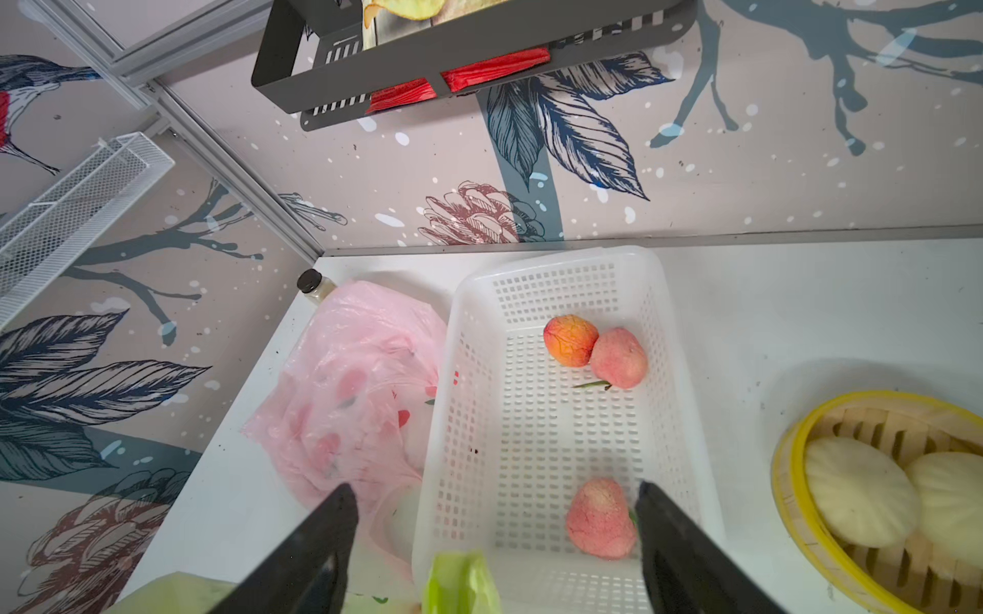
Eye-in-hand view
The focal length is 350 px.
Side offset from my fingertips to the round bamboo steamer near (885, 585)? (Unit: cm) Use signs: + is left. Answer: -31.0
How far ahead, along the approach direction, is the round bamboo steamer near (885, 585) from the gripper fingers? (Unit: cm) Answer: 9.1
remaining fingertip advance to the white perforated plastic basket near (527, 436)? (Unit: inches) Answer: 10.5
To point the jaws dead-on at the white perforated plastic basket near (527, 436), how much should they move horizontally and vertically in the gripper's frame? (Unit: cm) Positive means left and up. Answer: -4.2, -25.5
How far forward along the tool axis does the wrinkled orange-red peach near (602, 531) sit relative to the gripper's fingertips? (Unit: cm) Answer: 13.4
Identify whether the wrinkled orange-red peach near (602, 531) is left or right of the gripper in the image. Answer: right
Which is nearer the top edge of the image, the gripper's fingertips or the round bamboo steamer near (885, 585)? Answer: the gripper's fingertips
